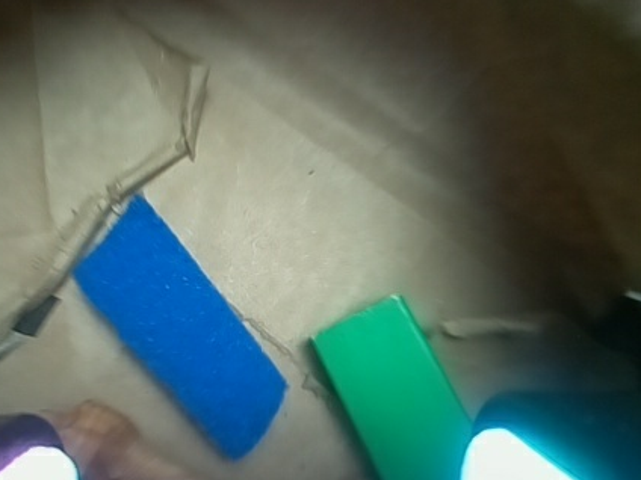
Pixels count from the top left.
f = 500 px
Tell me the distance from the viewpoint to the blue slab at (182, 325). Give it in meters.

0.131 m

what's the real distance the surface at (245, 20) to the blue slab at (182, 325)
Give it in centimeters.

10.7 cm

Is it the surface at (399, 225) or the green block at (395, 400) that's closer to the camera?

the green block at (395, 400)

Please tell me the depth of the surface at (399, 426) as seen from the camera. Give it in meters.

0.142 m

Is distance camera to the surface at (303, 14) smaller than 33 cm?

yep

